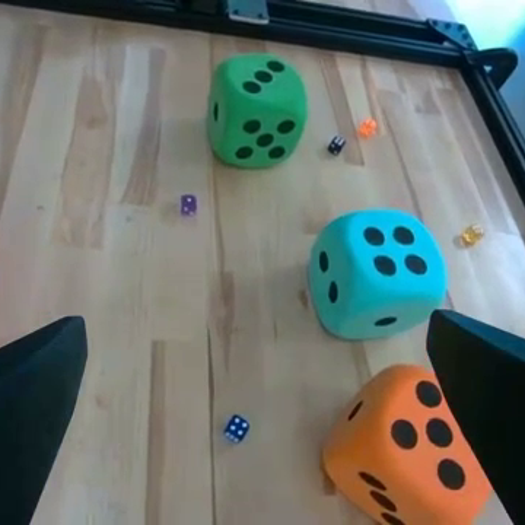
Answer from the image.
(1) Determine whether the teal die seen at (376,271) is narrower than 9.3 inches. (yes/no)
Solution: Yes.
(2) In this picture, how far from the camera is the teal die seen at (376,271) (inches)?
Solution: 13.3 inches.
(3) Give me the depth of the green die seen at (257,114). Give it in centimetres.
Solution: 42.0 centimetres.
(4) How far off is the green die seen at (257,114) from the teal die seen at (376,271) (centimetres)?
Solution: 17.8 centimetres.
